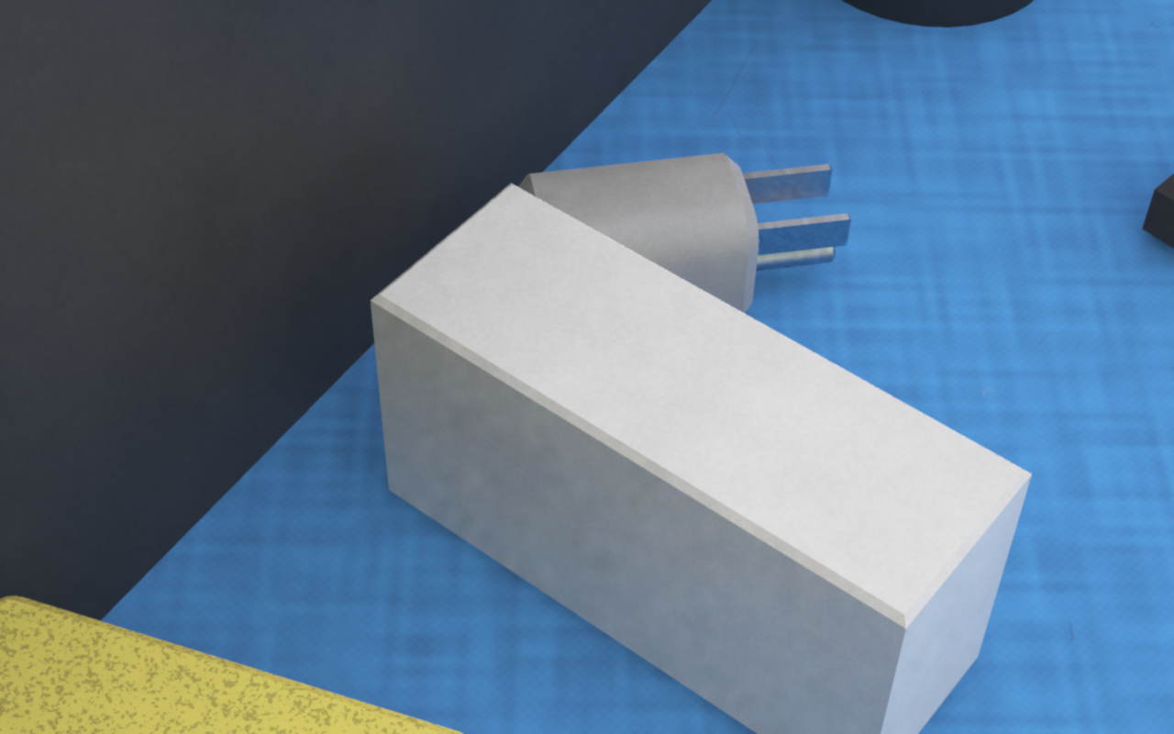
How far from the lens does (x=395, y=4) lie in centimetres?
30.1

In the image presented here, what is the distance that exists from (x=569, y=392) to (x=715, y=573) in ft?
0.11

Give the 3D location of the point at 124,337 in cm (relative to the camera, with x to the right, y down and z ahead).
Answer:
(-6.6, -0.4, 27.7)

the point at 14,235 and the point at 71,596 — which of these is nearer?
the point at 14,235

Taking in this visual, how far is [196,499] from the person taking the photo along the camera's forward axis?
31.3 cm

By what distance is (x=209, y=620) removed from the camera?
304 millimetres

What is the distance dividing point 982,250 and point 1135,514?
0.06 m

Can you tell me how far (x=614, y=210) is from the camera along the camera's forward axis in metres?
0.33

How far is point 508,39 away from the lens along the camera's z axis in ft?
1.11

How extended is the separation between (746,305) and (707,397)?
0.07 m

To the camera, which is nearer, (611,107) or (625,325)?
(625,325)

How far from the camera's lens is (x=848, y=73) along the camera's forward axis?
39.4 centimetres

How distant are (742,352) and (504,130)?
0.09 metres

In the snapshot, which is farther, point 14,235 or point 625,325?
point 625,325

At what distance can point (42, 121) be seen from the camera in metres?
0.24

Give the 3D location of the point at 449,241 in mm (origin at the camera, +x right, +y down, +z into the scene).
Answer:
(-21, -19, 294)

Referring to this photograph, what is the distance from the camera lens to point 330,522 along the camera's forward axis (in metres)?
0.32

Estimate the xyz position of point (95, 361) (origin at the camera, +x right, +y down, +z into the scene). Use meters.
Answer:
(-0.069, -0.001, 0.273)

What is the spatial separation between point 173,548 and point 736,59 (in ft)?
0.52

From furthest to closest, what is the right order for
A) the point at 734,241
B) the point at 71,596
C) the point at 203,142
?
the point at 734,241
the point at 71,596
the point at 203,142

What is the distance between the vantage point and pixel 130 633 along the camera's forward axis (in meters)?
0.27

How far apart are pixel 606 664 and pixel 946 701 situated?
0.05m

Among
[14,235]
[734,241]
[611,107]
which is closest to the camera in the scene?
[14,235]
